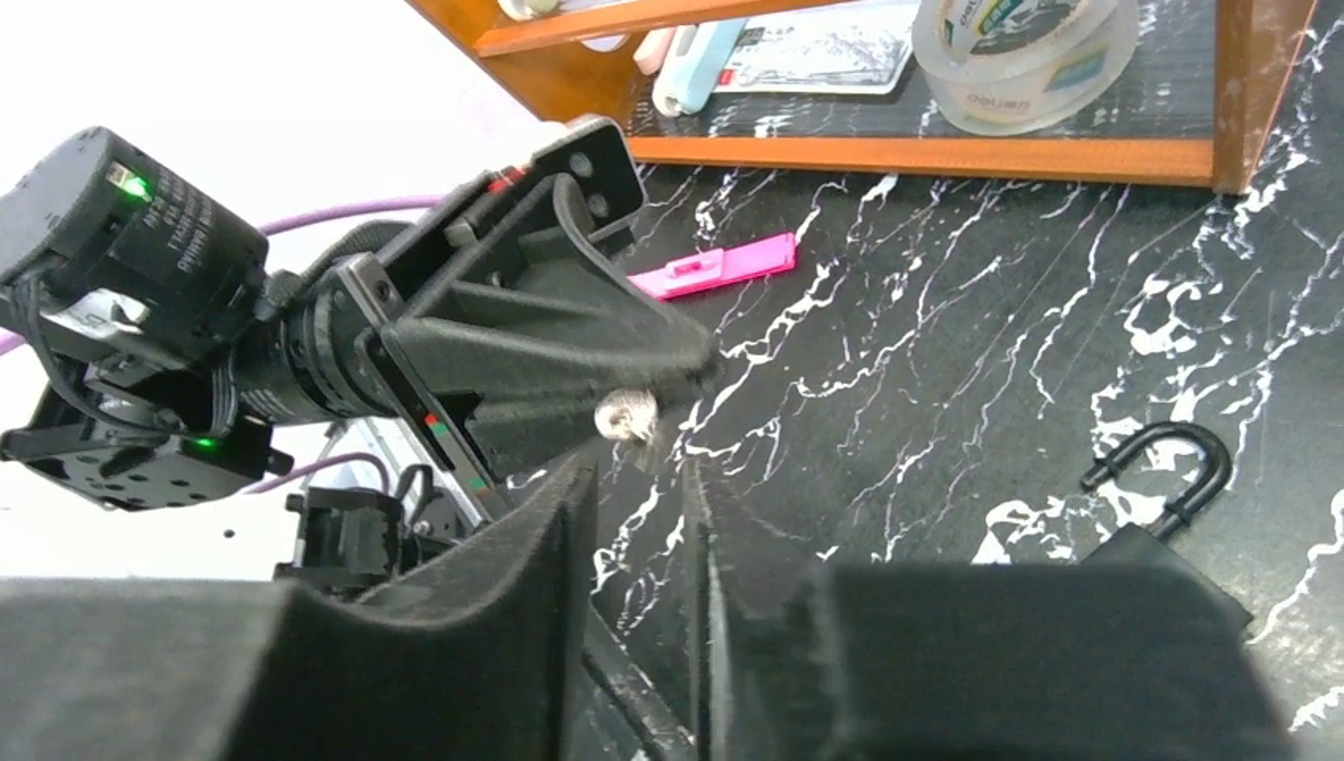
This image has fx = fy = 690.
To get to the small silver key, must the black padlock move right or left in the picture?
A: left B: right
A
If the robot picked up the black padlock, which horizontal direction would it need to carry it to reach the pink strip?
A: right B: left
B
If the gripper picked up the pink strip, would it bring it closer to the camera or farther from the camera to place it at the black padlock?
A: closer B: farther
A
Relative to the black padlock, is the small silver key closer to or farther from the camera?
A: farther B: closer
B
Estimate the width of the small silver key: is it below 2 in?
A: Yes B: No
A
On screen, relative to the small silver key, is the pink strip up or down?
A: up B: down
A
On the screen, which way vertically is the pink strip from the black padlock? Up or down?
A: down B: up
B
